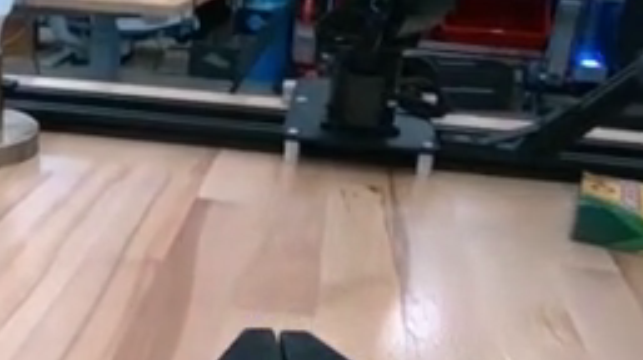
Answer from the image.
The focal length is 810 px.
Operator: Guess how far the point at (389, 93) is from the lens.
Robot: It's 67.9 centimetres away.
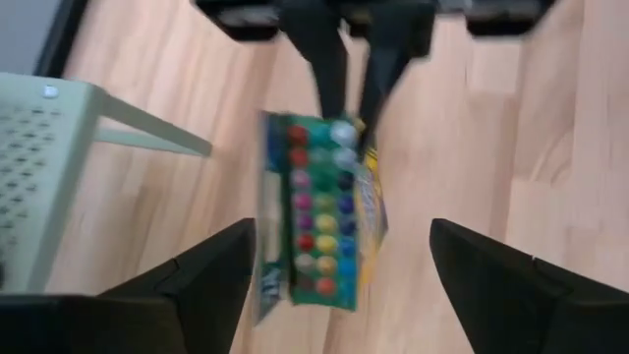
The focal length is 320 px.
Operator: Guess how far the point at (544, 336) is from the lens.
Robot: It's 6.1 centimetres away.
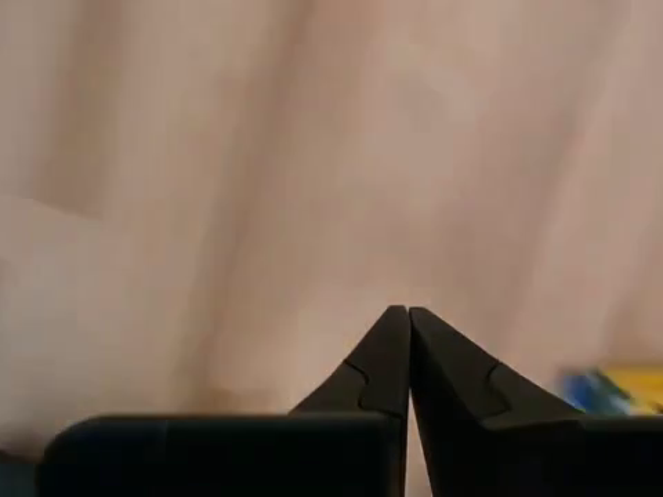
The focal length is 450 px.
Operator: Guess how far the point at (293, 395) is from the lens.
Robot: It's 21.5 centimetres away.
